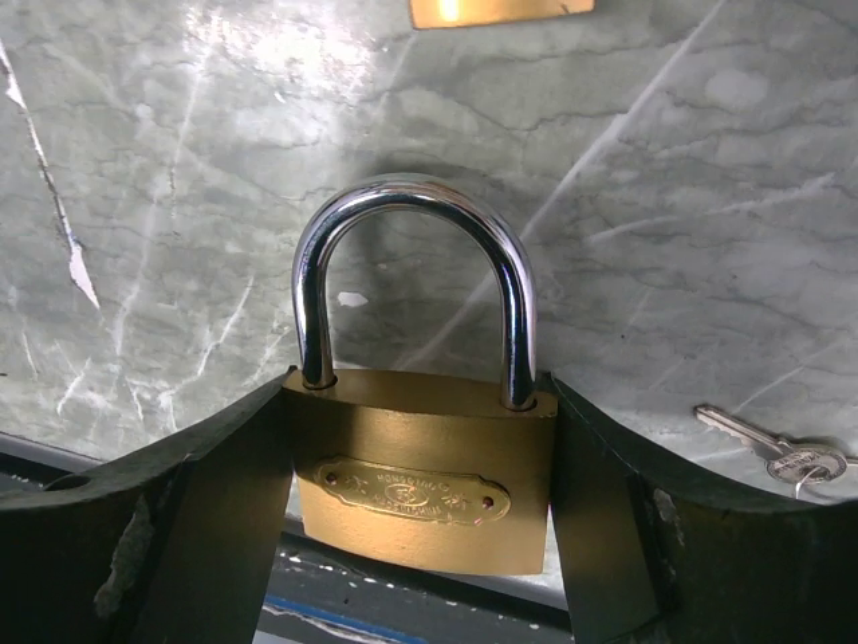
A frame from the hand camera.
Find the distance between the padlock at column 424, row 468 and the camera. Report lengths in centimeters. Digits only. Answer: 11.9
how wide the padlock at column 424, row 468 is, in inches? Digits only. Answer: 2.1
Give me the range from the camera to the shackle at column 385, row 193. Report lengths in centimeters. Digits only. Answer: 10.7
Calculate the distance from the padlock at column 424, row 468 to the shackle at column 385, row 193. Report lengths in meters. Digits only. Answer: 0.061
